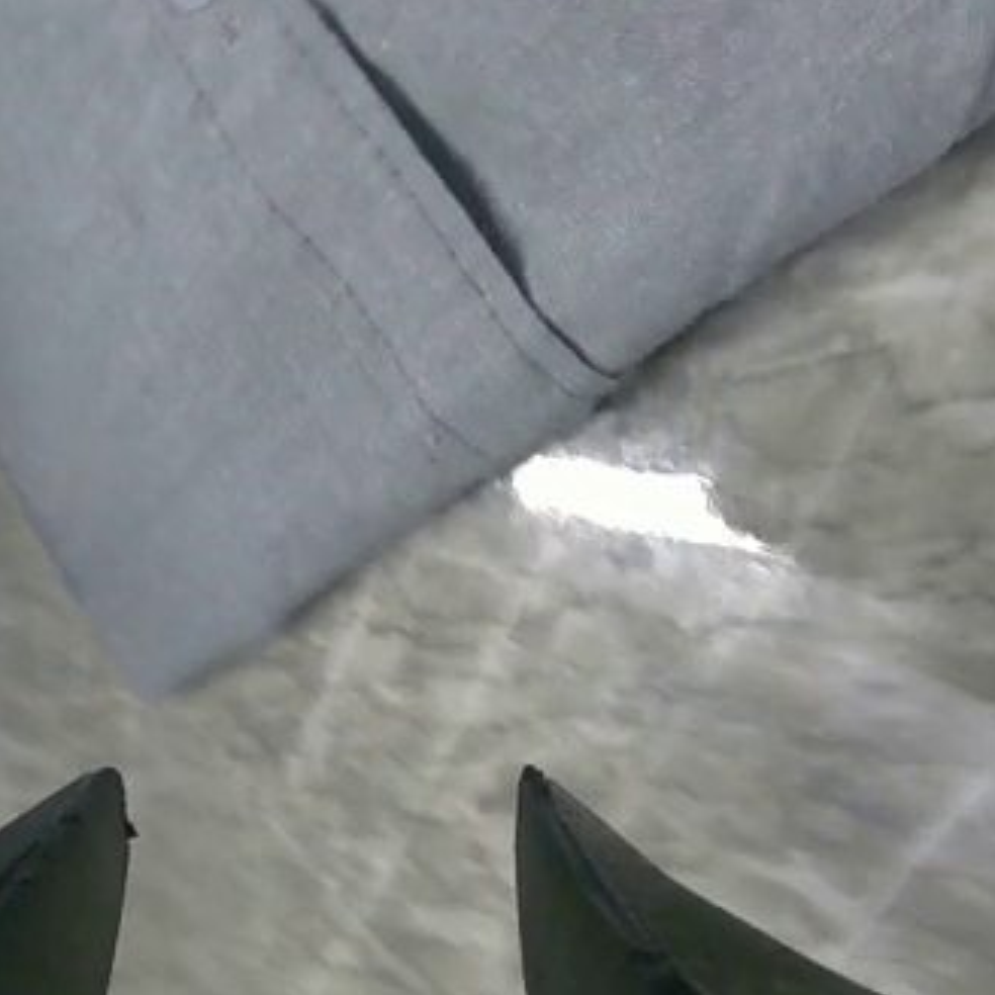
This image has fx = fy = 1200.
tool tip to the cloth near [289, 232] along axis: 0.083 meters
